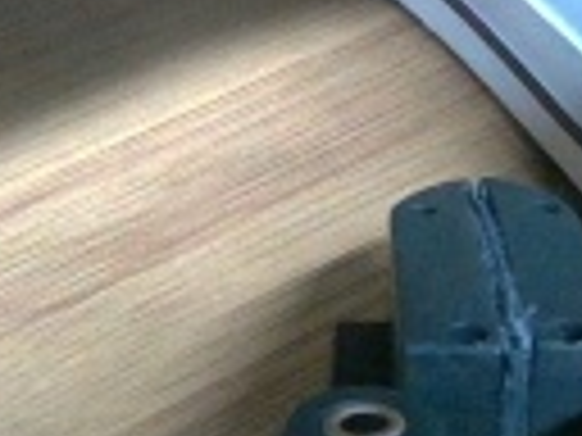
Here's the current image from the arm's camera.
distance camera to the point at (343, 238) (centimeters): 12.1
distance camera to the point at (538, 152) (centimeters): 12.7
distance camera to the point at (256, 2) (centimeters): 14.7
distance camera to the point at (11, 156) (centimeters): 13.4
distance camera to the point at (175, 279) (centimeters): 12.0
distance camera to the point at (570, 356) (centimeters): 7.5
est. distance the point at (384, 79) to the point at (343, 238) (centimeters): 2.7
